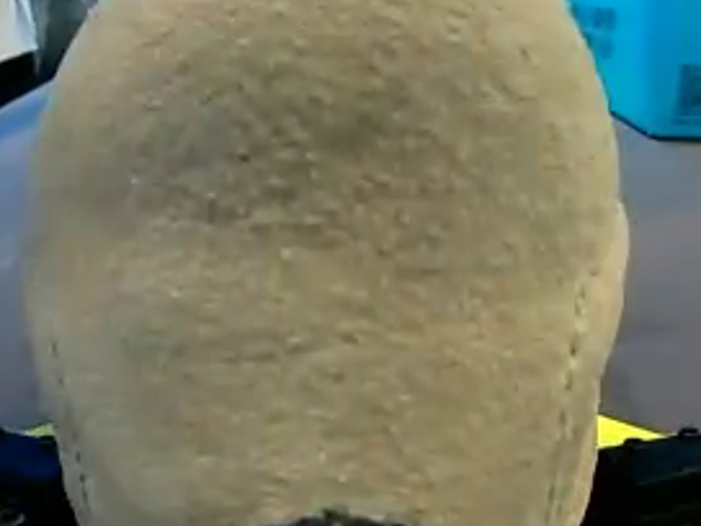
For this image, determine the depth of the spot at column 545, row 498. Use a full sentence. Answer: The image puts the spot at column 545, row 498 at a depth of 59mm.
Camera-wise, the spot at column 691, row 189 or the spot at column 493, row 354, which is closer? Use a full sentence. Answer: Looking at the spot at column 691, row 189 and the spot at column 493, row 354, the camera sits closer to the spot at column 493, row 354.
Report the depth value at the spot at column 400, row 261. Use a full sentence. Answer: In camera coordinates, the spot at column 400, row 261 has a depth of 51mm.
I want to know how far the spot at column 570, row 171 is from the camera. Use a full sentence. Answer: The distance from the camera to the spot at column 570, row 171 is 56mm.
